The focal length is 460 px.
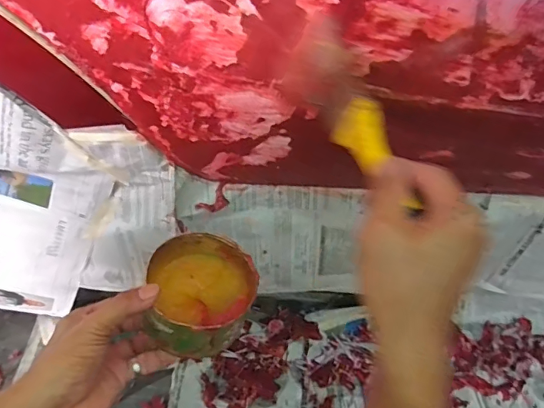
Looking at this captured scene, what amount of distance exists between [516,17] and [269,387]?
609 mm

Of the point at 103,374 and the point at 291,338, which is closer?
the point at 103,374

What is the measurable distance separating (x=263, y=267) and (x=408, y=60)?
0.357m

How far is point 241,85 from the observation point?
0.392 meters

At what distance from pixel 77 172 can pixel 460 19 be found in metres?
0.389

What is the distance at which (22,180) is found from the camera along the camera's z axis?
50.2 centimetres

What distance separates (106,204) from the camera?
0.543 m

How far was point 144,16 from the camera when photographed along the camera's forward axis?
34.3cm

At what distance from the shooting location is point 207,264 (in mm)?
468

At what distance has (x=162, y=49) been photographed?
14.32 inches

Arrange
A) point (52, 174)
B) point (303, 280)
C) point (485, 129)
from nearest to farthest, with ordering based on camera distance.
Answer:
1. point (485, 129)
2. point (52, 174)
3. point (303, 280)

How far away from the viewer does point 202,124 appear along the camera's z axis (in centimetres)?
43.6

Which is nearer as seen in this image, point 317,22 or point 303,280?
point 317,22

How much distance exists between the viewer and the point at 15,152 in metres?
0.456

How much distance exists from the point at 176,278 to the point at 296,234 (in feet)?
0.695

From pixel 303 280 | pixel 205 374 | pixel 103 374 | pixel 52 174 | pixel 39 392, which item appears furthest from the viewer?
pixel 205 374

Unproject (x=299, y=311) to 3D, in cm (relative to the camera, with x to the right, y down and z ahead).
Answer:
(4.9, 19.1, 81.5)

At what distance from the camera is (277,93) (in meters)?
0.401

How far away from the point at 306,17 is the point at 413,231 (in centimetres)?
18.4

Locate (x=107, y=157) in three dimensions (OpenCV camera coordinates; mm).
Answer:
(-168, -48, 471)

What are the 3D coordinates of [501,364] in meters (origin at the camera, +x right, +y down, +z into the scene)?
(0.389, 0.271, 0.782)

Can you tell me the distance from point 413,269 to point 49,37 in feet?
1.014

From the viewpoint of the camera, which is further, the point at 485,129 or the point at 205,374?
the point at 205,374
